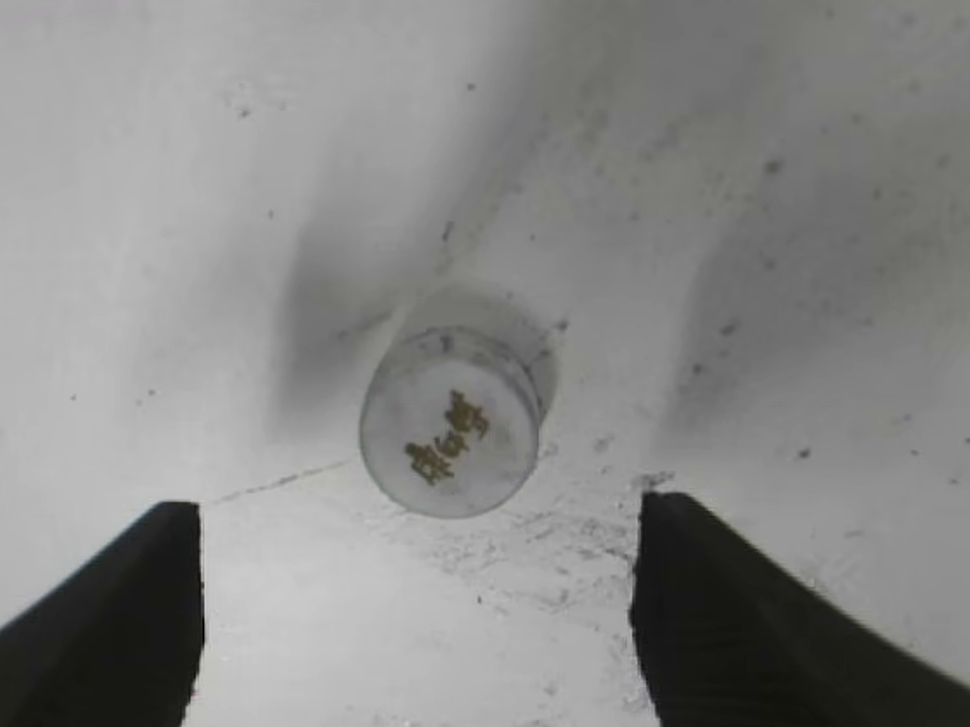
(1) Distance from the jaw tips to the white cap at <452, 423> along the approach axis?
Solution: Approximately 0.024 m.
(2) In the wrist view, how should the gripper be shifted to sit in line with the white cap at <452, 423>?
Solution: Right by 0.006 m, up by 0.010 m.
